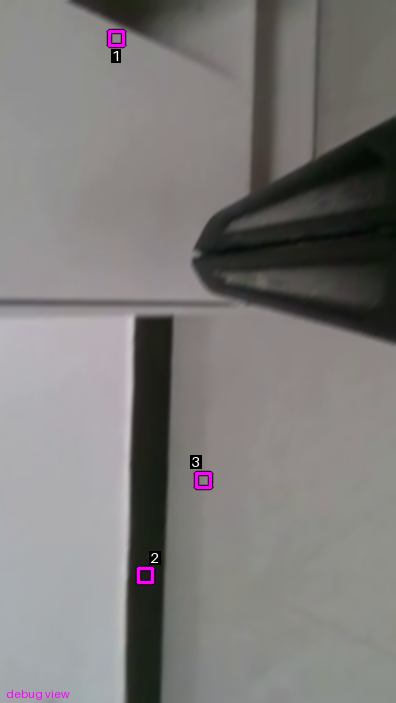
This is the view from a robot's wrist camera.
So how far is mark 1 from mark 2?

69.0cm

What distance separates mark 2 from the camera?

82.3cm

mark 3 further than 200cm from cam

No

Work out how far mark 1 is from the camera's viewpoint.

43.2cm

